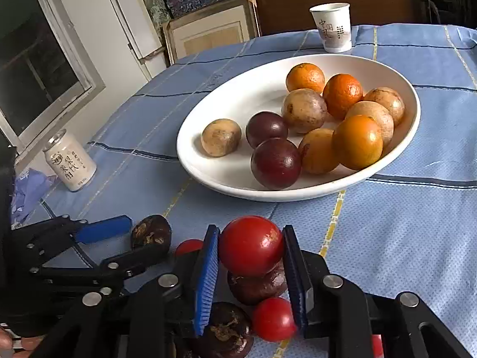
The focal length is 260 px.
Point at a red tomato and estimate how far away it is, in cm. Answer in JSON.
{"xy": [250, 247], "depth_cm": 10.7}
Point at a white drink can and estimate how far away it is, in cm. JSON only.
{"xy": [72, 164], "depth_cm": 33.0}
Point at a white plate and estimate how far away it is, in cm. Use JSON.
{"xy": [260, 89], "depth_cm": 35.1}
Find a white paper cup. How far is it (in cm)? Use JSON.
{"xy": [332, 17], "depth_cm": 36.8}
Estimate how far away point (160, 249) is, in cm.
19.3
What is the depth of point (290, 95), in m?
0.24
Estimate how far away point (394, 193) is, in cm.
18.2
